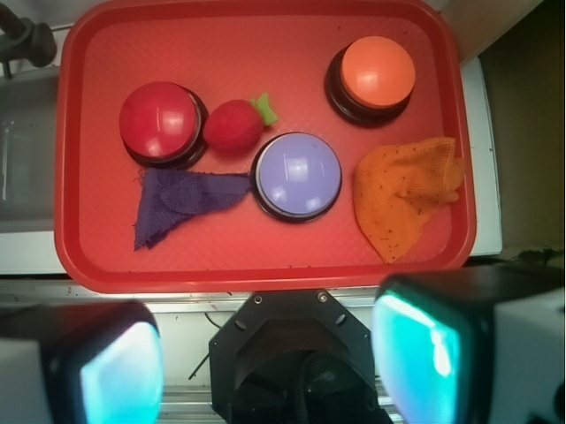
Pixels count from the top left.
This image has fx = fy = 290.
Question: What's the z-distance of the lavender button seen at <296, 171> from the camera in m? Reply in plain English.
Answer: That's 0.261 m.

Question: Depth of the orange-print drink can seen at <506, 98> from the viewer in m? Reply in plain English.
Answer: I'd need a view that shows the orange-print drink can, and this one doesn't.

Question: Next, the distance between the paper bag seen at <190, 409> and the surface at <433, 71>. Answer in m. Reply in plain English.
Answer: I can't find the paper bag in this picture.

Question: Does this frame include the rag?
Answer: Yes

